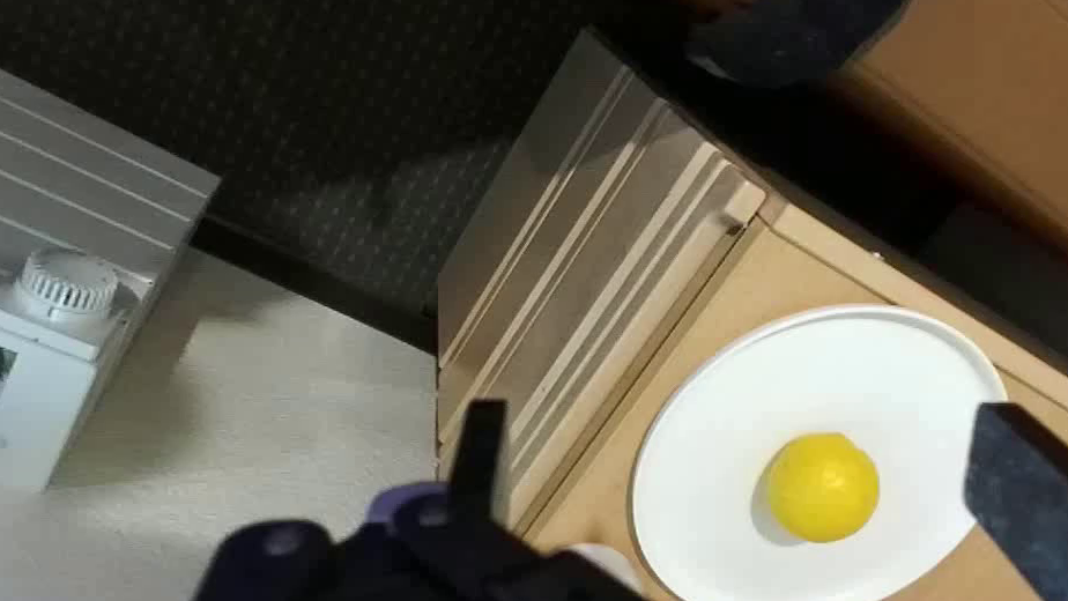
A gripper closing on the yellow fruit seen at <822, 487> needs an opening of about 7.6 centimeters.
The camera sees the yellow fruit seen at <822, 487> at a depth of 56.0 centimeters.
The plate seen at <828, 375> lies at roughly 55.3 centimeters from the camera.
